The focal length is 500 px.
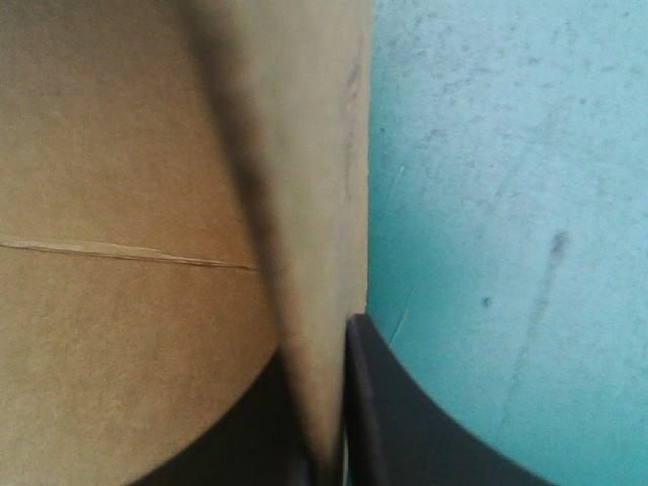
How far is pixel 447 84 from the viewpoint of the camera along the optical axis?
0.702ft

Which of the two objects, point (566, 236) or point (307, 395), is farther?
point (566, 236)

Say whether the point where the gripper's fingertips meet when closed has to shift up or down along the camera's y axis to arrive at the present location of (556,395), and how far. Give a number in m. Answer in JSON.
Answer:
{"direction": "down", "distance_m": 0.043}

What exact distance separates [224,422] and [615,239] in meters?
0.190

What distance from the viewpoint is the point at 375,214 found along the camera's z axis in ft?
0.723

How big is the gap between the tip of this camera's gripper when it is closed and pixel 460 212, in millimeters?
115

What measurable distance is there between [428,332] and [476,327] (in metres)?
0.020

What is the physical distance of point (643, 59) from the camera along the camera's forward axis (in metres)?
0.203

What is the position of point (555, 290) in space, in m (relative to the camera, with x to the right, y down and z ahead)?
(0.098, 0.030, 0.212)

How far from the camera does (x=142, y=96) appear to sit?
0.171 metres

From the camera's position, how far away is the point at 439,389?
0.221 metres

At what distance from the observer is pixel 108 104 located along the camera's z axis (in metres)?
0.174

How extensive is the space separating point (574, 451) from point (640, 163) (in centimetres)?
12.4

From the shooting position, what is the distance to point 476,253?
215 millimetres

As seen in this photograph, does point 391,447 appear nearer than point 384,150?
Yes

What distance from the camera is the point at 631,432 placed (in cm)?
21.3

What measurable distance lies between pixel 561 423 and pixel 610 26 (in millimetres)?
166

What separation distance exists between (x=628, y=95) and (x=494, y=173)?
2.36 inches

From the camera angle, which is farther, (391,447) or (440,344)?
(440,344)

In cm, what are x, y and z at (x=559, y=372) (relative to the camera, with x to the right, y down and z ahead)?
(10.0, 6.5, 21.4)

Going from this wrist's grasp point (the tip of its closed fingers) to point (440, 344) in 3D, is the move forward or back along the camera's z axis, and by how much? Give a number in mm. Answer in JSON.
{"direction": "forward", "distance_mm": 97}

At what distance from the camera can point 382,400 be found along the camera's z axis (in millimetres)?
81

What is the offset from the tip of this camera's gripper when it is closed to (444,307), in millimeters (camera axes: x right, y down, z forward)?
(52, 6, 96)

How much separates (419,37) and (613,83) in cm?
8.0

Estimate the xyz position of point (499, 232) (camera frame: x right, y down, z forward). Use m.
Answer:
(0.075, 0.005, 0.214)
